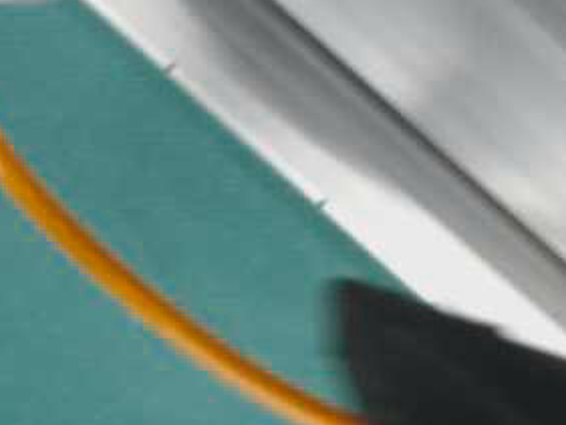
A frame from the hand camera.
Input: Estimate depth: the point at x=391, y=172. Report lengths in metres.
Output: 0.199 m.
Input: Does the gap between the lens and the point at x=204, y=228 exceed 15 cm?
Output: Yes.
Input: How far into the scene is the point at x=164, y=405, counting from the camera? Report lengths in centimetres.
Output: 23.8 cm.
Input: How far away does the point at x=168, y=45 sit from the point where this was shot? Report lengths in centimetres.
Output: 19.6 cm.
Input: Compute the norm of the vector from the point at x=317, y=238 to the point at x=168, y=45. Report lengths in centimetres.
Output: 5.0 cm.
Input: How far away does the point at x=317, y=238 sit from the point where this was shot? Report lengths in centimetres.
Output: 22.8 cm.
